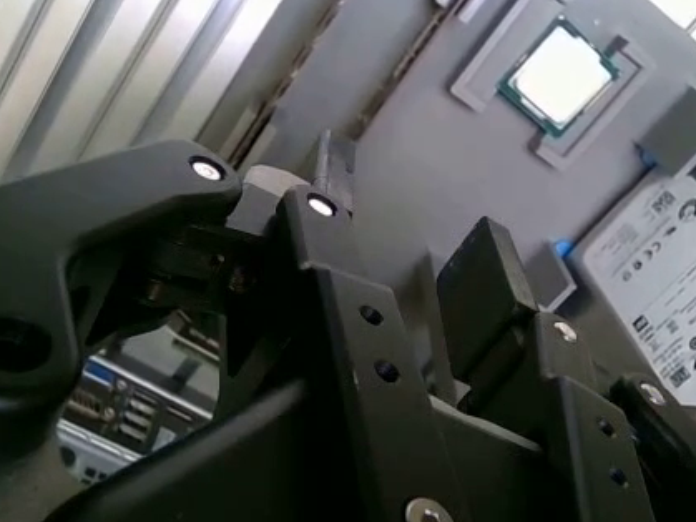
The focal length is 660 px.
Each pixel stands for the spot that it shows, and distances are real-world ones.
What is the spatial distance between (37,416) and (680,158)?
10.09 inches

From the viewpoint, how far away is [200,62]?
272 mm

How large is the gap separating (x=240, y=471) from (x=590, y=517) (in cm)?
4.0

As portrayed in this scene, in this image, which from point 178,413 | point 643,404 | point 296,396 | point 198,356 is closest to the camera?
point 296,396

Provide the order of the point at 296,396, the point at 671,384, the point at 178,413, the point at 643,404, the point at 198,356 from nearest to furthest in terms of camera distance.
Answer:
the point at 296,396 → the point at 643,404 → the point at 671,384 → the point at 198,356 → the point at 178,413

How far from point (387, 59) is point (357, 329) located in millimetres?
205

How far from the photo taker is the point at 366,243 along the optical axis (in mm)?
311

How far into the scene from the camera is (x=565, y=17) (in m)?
0.248

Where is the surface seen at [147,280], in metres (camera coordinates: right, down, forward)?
(-0.031, 0.003, 0.103)

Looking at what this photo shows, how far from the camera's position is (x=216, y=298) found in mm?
109

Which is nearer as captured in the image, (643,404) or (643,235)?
(643,404)

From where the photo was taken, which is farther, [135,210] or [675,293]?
[675,293]

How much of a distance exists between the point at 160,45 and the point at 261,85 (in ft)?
0.144

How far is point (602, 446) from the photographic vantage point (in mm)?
89

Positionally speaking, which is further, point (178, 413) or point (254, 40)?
point (178, 413)

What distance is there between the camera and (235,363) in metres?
0.107

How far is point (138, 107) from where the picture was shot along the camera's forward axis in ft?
0.930

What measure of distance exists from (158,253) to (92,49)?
0.205 meters

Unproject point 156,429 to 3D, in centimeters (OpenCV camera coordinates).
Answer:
(-9.4, 8.3, 33.2)

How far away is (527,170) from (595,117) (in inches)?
1.49

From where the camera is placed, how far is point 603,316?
0.267 m

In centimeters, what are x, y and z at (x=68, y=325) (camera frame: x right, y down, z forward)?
(-2.8, 0.6, 6.8)

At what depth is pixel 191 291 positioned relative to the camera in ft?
0.347
